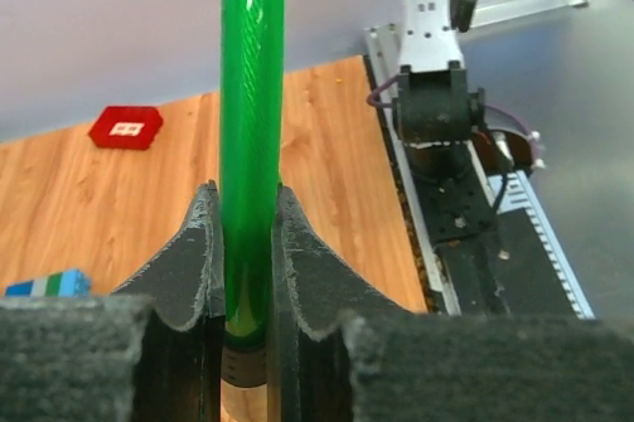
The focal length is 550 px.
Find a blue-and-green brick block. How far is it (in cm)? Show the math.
Position in the image: (62, 282)
Endpoints: (19, 283), (90, 283)
Size in pixels = 90 - 19 = 71 px
Actual size: about 8.9 cm
Depth = focal length * actual size / size in pixels = 550 * 8.9 / 71 = 68.9 cm
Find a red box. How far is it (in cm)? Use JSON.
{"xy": [125, 129], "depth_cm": 84.3}
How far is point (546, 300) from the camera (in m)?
0.495
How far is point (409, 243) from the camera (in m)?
0.582
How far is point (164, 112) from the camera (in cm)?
87.4
